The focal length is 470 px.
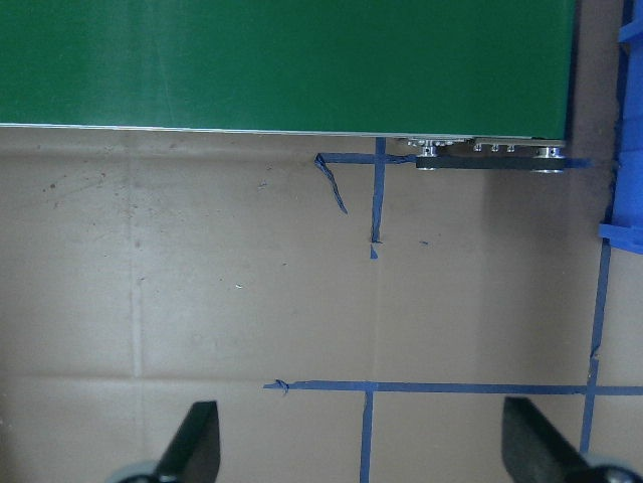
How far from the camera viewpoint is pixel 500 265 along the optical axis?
48.3cm

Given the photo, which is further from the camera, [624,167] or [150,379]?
[150,379]

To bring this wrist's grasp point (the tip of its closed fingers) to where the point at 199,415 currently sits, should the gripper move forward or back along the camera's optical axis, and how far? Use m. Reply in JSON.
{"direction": "back", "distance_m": 0.026}

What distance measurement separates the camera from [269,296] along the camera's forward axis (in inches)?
19.15

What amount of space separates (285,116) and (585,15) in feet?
1.030

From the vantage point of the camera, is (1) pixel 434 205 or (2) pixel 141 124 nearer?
(2) pixel 141 124

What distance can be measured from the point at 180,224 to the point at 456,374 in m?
0.329

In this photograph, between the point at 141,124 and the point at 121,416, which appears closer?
the point at 141,124

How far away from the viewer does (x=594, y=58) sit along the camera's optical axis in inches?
18.00

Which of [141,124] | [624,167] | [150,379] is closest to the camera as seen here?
[141,124]

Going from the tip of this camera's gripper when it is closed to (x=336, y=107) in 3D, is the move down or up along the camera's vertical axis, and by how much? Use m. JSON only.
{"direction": "up", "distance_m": 0.171}

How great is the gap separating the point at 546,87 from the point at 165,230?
378 millimetres

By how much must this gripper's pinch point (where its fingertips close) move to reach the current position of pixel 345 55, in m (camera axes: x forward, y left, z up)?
(0.229, -0.006, 0.212)

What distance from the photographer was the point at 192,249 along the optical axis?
0.480m

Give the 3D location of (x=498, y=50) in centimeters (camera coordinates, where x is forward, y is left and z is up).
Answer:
(39.0, -14.6, 15.9)

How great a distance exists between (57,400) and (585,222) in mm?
585

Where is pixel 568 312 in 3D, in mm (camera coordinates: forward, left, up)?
(490, -257, -74)

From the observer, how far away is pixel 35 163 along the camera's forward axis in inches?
18.43

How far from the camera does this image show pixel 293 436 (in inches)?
19.90

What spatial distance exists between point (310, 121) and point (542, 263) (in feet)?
0.923

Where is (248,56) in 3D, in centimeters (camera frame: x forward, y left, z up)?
(38.9, 6.2, 15.4)

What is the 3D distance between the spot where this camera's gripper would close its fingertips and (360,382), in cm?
35.2

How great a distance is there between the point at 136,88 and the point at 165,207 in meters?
0.126

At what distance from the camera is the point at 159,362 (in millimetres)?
495

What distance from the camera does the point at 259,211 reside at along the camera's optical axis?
47.5cm

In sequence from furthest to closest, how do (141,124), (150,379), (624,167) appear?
(150,379)
(624,167)
(141,124)

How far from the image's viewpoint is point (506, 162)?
40.5cm
